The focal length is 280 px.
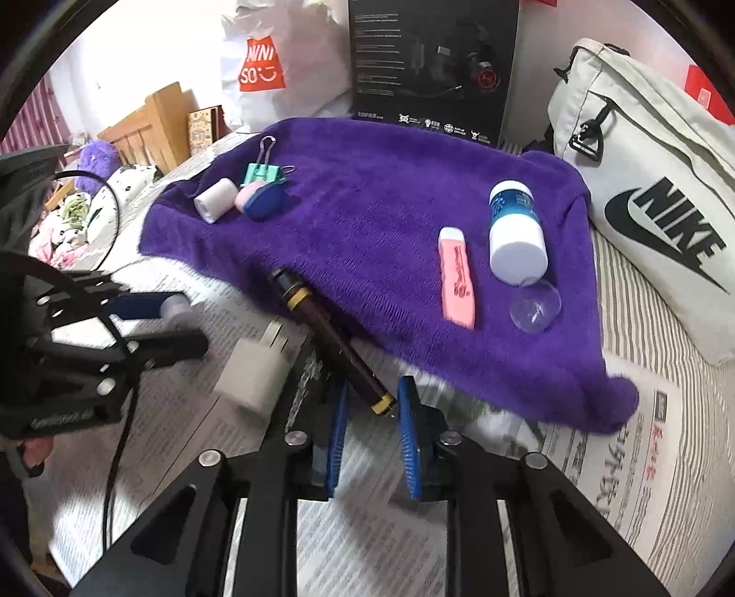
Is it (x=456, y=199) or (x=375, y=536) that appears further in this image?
(x=456, y=199)

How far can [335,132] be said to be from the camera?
264mm

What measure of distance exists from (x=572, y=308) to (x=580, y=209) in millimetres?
104

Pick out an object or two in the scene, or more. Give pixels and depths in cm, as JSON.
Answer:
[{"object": "white charger block", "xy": [251, 374], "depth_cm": 11.0}]

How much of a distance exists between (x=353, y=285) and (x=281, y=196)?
0.14m

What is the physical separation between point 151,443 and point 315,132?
32.8 cm

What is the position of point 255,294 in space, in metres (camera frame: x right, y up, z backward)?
(-0.070, 0.011, -0.157)

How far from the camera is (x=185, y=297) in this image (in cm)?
14.8

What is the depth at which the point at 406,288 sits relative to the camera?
0.525 ft

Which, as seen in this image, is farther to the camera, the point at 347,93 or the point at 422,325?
the point at 347,93

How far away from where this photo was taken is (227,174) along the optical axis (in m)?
0.23

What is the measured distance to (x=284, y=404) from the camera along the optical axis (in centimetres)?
12.0

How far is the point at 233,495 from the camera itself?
0.06 metres

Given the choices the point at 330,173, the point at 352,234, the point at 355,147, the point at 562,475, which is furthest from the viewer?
the point at 355,147

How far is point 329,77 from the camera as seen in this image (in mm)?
283

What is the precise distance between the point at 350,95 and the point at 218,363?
394mm

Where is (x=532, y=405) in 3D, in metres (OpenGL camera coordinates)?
(0.069, -0.040, -0.104)

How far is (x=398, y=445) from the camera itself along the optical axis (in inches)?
4.58
